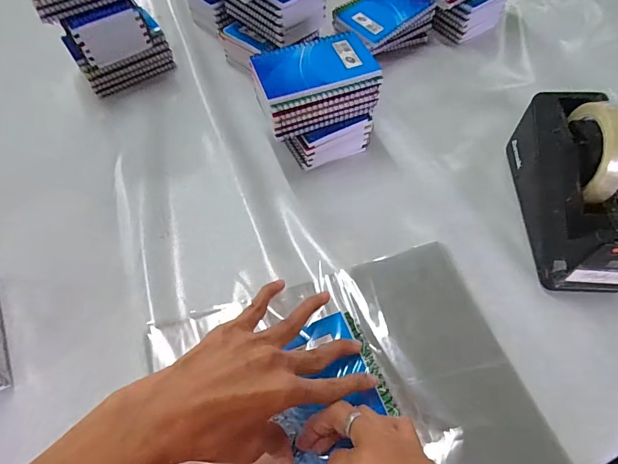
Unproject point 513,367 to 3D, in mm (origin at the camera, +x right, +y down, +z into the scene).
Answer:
(193, 128, 378)

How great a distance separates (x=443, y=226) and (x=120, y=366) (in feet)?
1.23

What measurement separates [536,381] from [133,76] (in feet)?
2.14

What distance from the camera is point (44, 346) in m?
0.41

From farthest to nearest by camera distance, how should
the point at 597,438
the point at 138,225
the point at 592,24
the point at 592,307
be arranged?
the point at 592,24, the point at 138,225, the point at 592,307, the point at 597,438

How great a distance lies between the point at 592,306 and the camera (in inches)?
16.18

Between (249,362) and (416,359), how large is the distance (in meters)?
0.20

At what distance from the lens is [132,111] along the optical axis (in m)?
0.59

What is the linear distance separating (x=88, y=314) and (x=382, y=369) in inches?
12.22

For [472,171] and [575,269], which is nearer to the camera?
[575,269]

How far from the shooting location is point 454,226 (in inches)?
18.10

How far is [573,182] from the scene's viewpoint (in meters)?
0.39

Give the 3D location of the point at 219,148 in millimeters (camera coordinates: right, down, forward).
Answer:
(-121, -113, 533)

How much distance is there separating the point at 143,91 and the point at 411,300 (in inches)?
19.82

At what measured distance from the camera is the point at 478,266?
0.43m

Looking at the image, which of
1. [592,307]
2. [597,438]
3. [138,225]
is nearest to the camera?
[597,438]

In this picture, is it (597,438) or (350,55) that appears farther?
(350,55)

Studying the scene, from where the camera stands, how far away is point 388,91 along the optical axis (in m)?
0.59

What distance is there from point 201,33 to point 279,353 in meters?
0.60

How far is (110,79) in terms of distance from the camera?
58.5cm

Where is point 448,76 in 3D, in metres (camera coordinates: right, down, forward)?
(0.211, -0.236, 0.607)

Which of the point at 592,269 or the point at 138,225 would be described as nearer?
the point at 592,269

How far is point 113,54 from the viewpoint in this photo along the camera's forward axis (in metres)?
0.56
